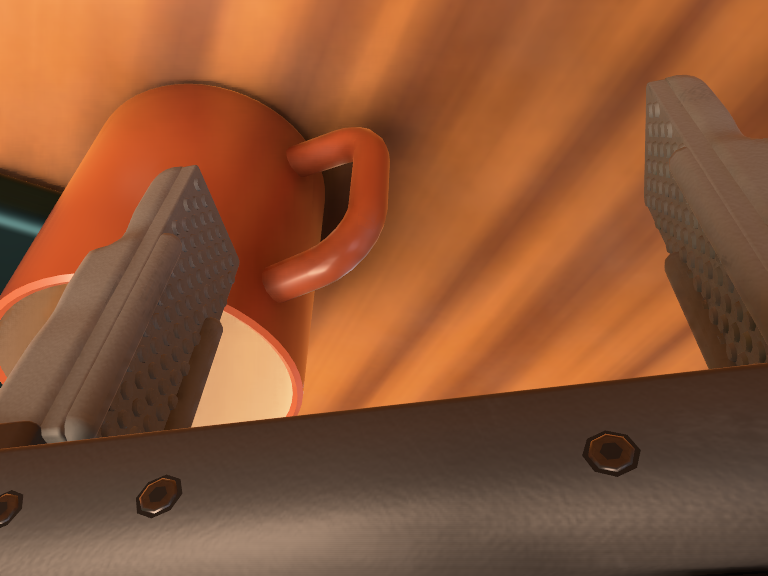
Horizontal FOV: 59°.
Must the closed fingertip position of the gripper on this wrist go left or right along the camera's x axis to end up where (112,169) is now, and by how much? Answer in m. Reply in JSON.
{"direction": "left", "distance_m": 0.087}

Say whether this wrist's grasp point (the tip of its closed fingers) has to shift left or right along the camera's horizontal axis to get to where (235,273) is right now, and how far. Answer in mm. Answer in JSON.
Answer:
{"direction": "left", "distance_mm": 44}

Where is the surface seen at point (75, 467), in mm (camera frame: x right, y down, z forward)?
(-33, 19, 73)

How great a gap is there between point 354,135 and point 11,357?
12.2 centimetres

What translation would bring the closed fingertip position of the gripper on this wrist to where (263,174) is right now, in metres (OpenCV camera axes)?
(-0.046, -0.012, 0.061)

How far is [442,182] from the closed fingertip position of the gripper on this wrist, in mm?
112

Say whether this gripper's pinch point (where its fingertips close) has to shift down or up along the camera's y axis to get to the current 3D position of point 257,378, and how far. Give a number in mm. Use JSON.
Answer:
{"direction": "down", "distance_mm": 56}

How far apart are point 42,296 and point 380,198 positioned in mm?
116

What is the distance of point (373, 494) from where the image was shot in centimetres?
6.2

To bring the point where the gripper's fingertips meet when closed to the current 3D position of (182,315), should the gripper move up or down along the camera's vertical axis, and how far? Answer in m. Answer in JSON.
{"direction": "down", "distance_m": 0.029}

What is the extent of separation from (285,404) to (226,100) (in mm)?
102

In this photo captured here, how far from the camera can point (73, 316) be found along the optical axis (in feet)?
0.371

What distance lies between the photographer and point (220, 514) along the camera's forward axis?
0.064 metres

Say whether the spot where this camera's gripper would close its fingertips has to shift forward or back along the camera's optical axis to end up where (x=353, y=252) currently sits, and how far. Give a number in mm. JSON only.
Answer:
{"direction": "forward", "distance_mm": 27}

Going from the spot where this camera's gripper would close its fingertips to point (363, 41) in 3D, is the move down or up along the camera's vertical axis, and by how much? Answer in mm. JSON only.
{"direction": "up", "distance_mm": 56}

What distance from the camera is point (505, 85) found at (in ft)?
0.755

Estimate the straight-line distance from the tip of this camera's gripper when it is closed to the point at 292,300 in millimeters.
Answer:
64

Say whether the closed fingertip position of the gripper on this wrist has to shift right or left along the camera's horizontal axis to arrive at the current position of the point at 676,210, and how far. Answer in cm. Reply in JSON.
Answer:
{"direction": "right", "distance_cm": 4.5}

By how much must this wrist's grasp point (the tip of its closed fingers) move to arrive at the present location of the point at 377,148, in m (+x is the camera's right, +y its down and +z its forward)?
(-0.010, -0.017, 0.048)

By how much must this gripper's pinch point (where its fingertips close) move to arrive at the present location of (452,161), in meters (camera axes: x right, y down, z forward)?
(0.017, -0.023, 0.102)
